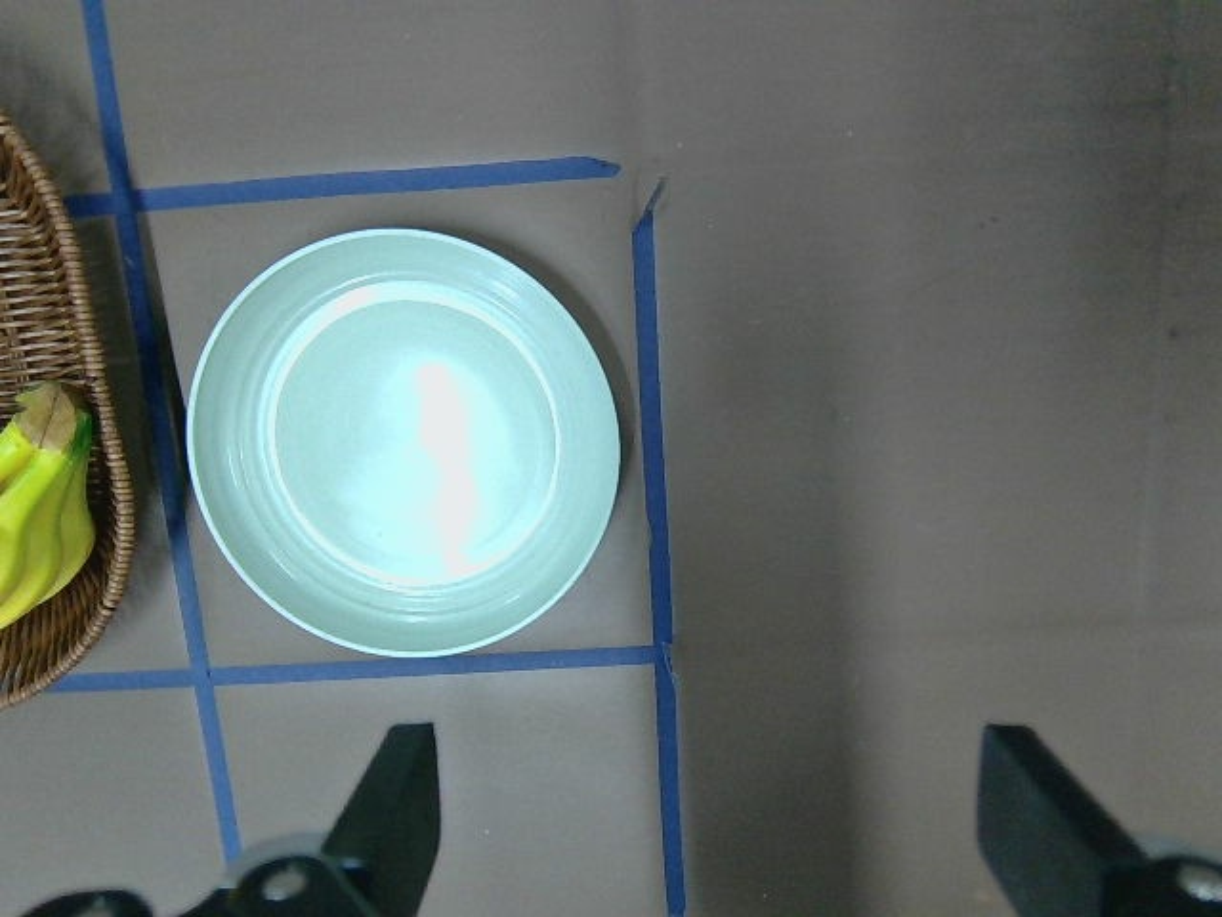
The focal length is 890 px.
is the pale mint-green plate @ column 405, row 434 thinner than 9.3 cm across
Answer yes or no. No
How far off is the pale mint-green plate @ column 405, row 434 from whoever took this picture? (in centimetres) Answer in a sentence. It's roughly 42.1 cm from the lens.
